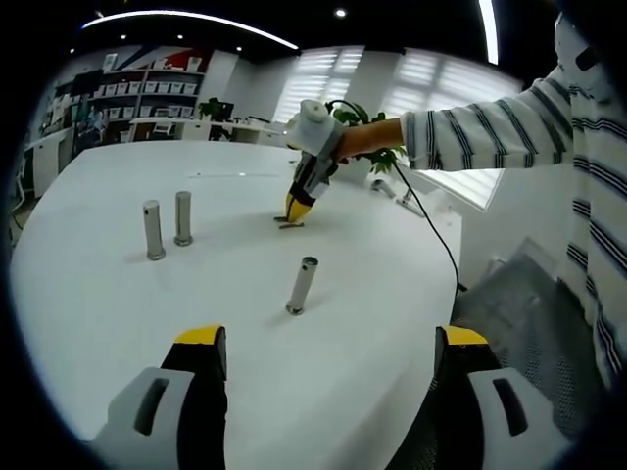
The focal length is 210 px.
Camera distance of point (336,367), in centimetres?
15.5
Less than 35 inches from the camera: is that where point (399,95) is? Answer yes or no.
no
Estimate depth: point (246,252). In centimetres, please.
25.2
